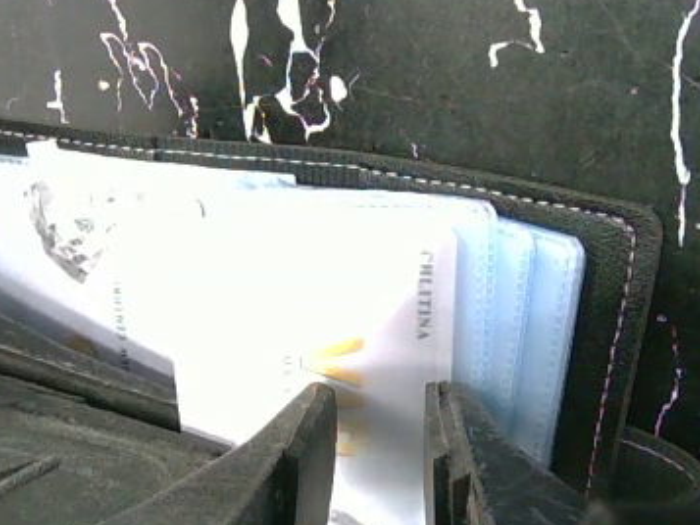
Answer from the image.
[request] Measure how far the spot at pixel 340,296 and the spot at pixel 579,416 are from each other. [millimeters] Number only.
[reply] 50
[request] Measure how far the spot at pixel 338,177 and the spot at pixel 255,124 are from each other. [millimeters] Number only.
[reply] 27
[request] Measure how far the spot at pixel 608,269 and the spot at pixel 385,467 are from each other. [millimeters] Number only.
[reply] 65
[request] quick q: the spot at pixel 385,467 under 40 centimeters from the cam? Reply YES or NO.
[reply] YES.
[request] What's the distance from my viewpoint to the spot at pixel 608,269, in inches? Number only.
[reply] 4.9
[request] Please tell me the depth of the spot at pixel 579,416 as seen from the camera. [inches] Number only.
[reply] 5.3
